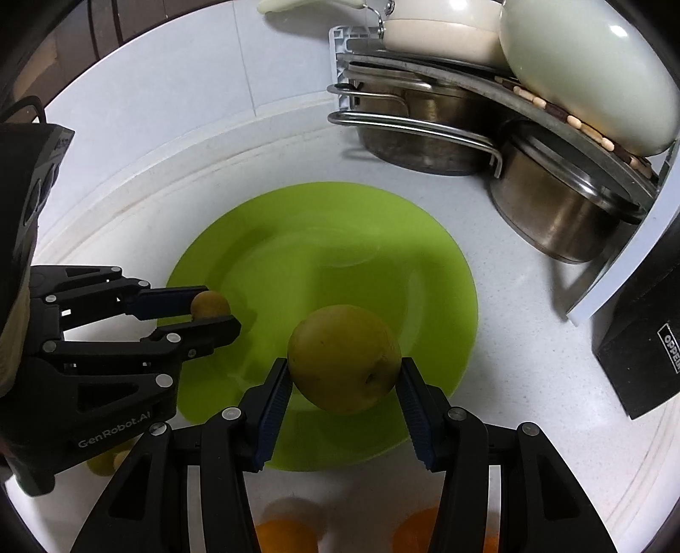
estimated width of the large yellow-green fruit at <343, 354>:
4.4 cm
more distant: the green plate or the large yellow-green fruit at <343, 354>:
the green plate
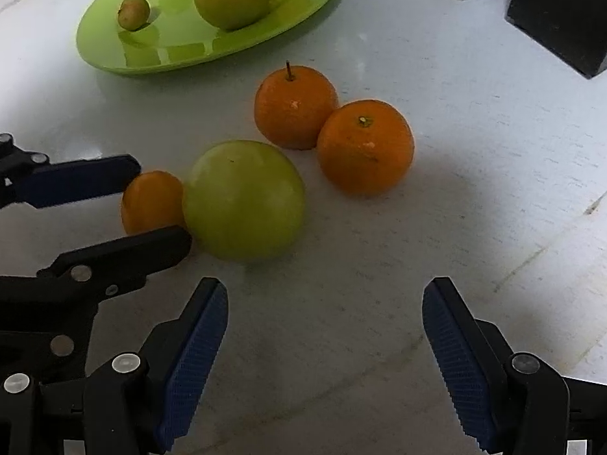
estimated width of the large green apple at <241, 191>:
4.6 cm
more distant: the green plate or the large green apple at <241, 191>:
the green plate
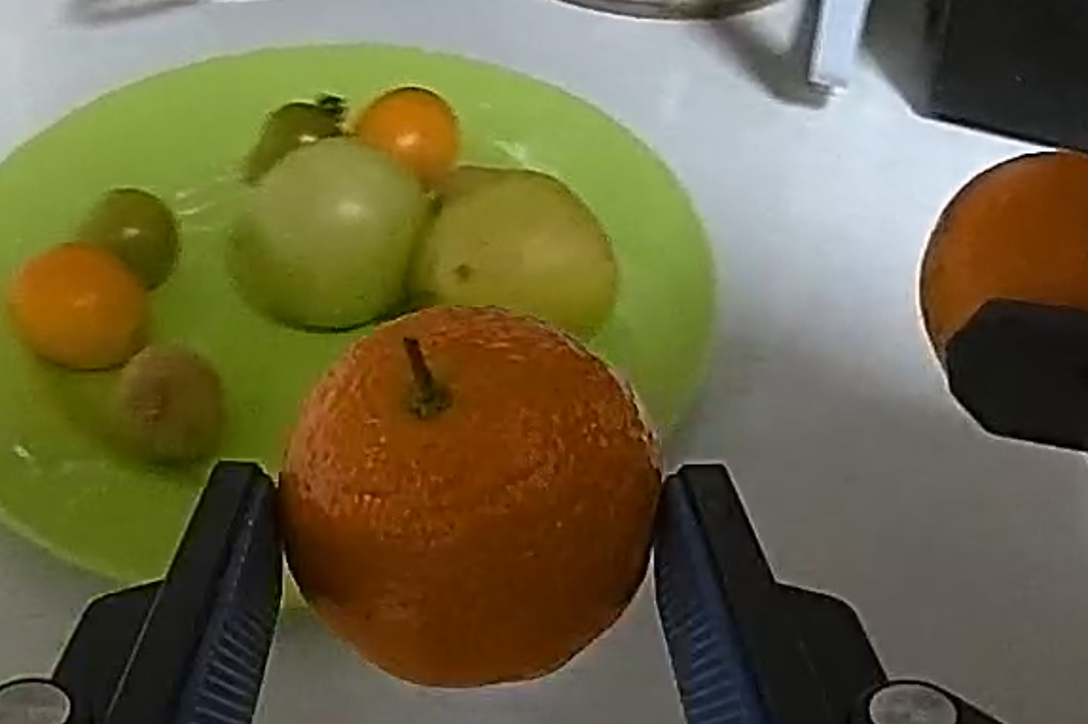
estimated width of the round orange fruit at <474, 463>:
3.7 cm
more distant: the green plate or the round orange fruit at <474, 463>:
the green plate
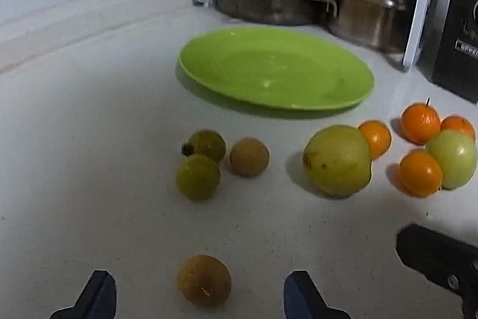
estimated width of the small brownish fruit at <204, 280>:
2.8 cm
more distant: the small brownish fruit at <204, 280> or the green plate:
the green plate
